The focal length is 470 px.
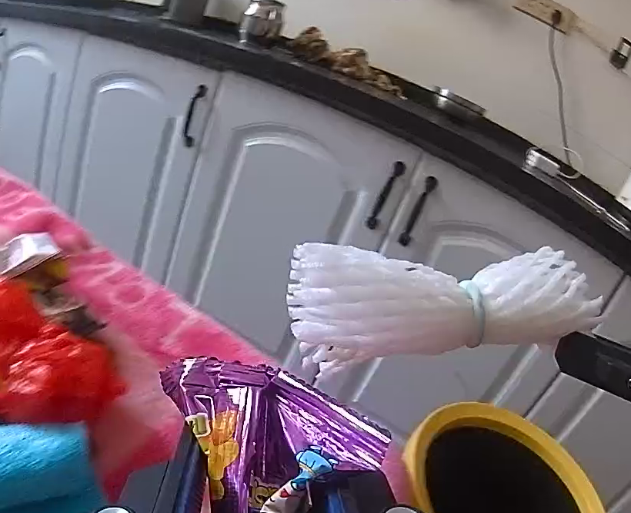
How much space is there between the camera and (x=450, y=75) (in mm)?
1200

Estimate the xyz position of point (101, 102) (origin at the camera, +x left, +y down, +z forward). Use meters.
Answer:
(0.466, -0.361, 0.957)

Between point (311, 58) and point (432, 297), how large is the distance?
112.7 cm

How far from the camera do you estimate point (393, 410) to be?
90.8cm

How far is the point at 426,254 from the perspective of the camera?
0.80m

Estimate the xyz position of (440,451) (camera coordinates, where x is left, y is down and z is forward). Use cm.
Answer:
(-14.4, 21.0, 48.2)

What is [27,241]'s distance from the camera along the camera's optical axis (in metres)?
0.31

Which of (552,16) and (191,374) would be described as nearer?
(191,374)

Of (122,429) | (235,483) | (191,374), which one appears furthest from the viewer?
(122,429)

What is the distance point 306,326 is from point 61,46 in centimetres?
112.7

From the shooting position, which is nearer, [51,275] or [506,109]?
[51,275]

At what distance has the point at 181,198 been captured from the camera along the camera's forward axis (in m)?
0.95

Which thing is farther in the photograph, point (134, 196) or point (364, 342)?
point (134, 196)

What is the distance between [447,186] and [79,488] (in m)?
0.69

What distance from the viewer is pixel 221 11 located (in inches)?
53.81

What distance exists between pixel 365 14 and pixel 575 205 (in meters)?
0.87

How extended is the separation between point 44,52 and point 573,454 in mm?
1500

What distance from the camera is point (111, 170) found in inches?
39.43

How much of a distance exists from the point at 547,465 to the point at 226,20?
56.85 inches

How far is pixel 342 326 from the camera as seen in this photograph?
16.4 centimetres

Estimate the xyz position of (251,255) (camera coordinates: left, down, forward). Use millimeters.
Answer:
(126, -3, 928)

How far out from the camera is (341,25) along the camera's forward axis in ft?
4.15

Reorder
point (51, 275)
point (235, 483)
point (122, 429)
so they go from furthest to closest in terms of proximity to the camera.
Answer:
point (51, 275)
point (122, 429)
point (235, 483)
